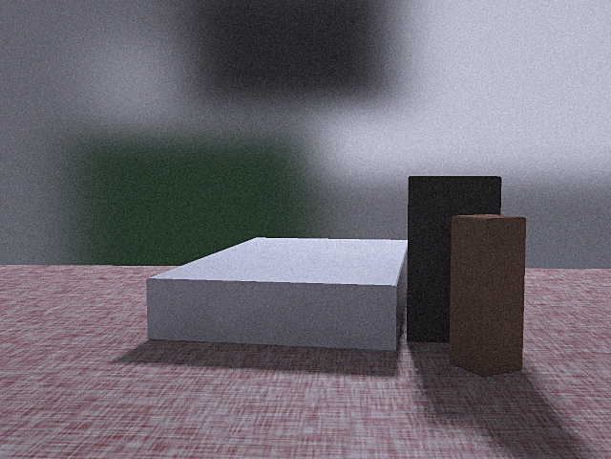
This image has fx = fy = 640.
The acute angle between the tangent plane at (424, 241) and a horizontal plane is 90 degrees.
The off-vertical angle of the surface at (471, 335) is 0 degrees.
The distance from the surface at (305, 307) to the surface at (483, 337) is 3.8 inches.
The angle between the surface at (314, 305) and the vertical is 0 degrees.
